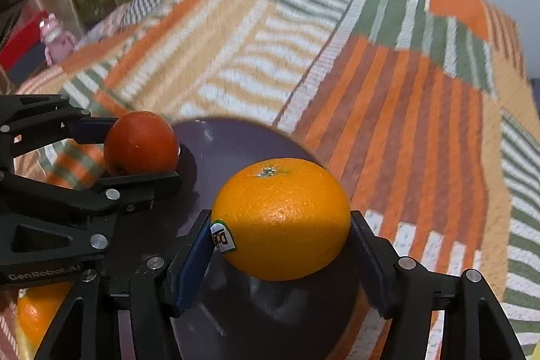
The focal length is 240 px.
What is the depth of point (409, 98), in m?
0.194
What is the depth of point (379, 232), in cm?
13.9
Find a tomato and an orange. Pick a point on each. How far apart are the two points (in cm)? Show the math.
Tomato: at (141, 142), depth ~ 12.3 cm
Orange: at (282, 217), depth ~ 8.7 cm
Offset in the image plane ~ 8.6 cm
Depth offset = 12.3 - 8.7 = 3.6 cm
Distance = sqrt(offset in the image plane**2 + depth offset**2) = sqrt(8.6**2 + 3.6**2) = 9.3 cm
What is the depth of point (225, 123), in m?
0.173
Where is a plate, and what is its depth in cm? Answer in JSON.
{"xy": [246, 139], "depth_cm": 16.6}
